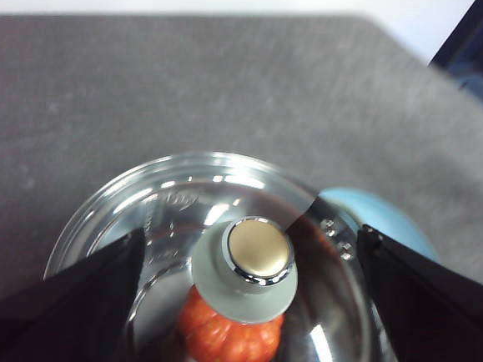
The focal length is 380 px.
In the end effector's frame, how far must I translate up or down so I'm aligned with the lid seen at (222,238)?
down by 5.0 centimeters
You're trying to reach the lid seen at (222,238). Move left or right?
left
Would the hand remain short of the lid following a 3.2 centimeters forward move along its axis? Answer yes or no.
yes
